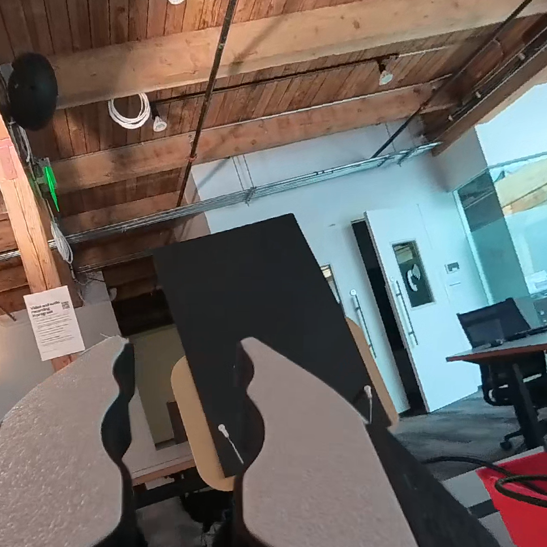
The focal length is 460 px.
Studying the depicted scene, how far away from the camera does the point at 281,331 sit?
802 millimetres

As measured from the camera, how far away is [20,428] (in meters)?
0.079

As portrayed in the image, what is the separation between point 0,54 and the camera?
3.074 m

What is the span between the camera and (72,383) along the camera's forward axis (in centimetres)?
9.5

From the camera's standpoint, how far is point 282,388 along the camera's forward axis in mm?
102

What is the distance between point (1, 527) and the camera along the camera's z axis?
58 mm

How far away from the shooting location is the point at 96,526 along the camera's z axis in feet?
0.199

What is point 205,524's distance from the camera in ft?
6.349
